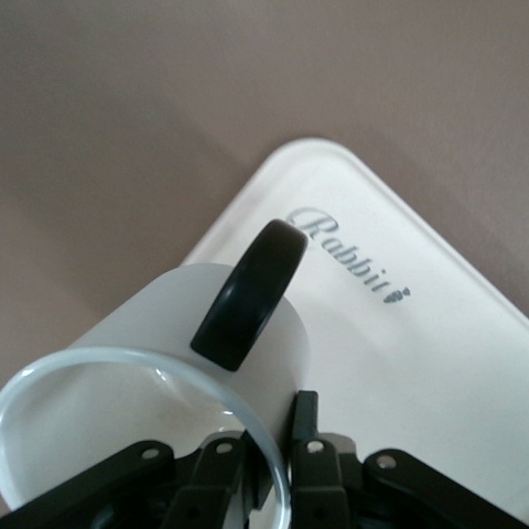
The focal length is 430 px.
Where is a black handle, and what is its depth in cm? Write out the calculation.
Position in the image: (251, 292)
Edges: (211, 360), (290, 226)
Apparent span = sqrt((290 - 211)^2 + (360 - 226)^2) = 156 px
Actual span: about 4.4 cm
Distance = focal length * actual span / apparent span = 430 * 4.4 / 156 = 12.1 cm
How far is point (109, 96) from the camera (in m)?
0.244
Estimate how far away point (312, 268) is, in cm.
26.4
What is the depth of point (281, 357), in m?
0.154
